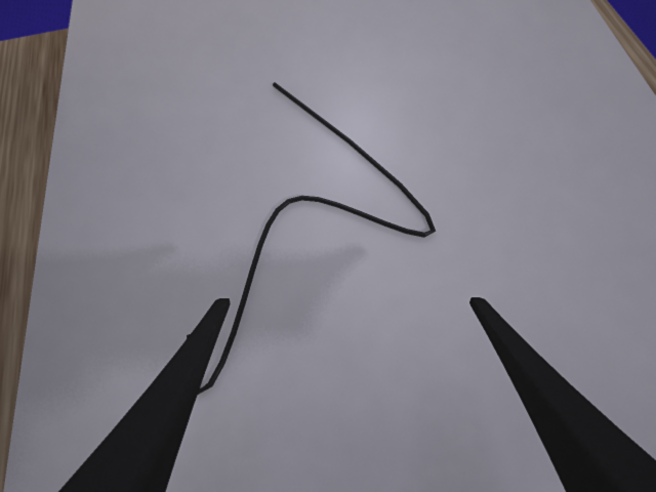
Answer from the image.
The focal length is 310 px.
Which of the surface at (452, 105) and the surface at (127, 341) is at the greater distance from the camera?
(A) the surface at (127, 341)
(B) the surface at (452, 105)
B
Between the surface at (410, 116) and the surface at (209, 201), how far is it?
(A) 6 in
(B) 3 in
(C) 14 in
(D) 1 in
A
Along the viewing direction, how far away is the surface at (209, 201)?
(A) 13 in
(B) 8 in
B
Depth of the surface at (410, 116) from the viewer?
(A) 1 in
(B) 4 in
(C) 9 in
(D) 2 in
C
